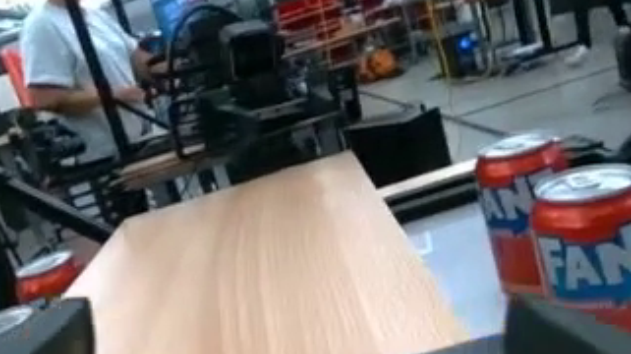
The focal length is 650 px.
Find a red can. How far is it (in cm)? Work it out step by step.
Pixel: (517, 162)
Edge pixels: (499, 274), (528, 133)
Apparent size = √((528 - 499)² + (274 - 133)²) = 144 px
Physical size ≈ 11.0 cm
Distance from the camera = focal length · physical size / apparent size = 650 · 11.0 / 144 = 49.7 cm
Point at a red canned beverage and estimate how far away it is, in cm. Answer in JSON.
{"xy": [596, 211], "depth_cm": 34.4}
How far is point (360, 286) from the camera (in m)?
0.266
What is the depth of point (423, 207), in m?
0.800
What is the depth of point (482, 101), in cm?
458.4
